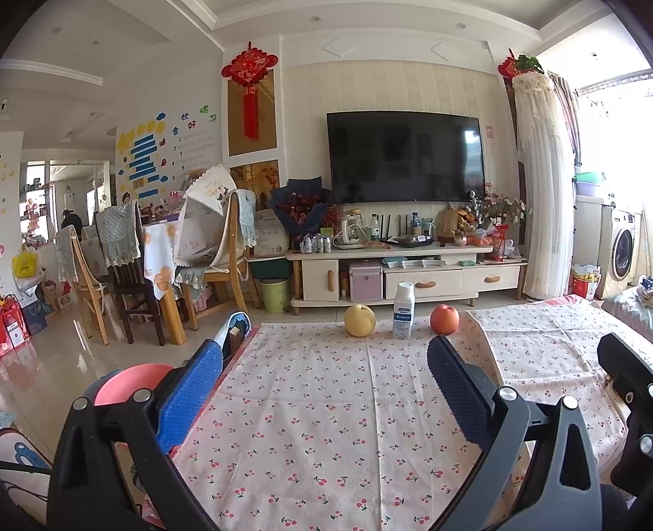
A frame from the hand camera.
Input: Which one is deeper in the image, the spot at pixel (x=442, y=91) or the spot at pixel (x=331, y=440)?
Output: spot at pixel (x=442, y=91)
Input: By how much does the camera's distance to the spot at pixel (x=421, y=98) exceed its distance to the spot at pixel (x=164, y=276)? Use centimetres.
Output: 31
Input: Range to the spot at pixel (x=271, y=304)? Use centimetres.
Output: 183
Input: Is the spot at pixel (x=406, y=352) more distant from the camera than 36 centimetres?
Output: yep
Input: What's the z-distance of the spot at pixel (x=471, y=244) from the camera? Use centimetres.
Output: 161
